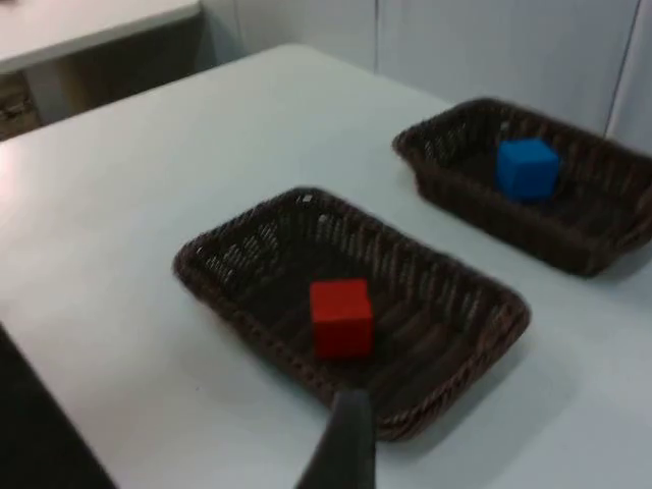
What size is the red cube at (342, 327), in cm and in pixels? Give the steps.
Physical size ≈ 6.7 cm
Edges: (338, 281), (345, 358)
Apparent size = √((345 − 338)² + (358 − 281)²) = 77 px
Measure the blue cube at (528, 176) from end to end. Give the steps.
Physical size ≈ 6.8 cm
Edges: (528, 140), (528, 200)
Apparent size = 200 − 140 = 60 px
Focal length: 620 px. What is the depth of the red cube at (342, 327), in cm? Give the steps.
Distance from the camera = focal length × physical size ÷ apparent size = 620 × 6.7 ÷ 77 = 53.9 cm
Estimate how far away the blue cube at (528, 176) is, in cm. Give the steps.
Distance from the camera = focal length × physical size ÷ apparent size = 620 × 6.8 ÷ 60 = 70.3 cm
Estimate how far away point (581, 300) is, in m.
0.607
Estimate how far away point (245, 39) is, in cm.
126.6
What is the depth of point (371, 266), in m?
0.622
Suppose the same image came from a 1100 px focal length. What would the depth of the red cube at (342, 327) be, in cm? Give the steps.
Distance from the camera = focal length × physical size ÷ apparent size = 1100 × 6.7 ÷ 77 = 95.7 cm
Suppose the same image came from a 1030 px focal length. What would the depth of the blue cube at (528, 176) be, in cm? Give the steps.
Distance from the camera = focal length × physical size ÷ apparent size = 1030 × 6.8 ÷ 60 = 116.7 cm
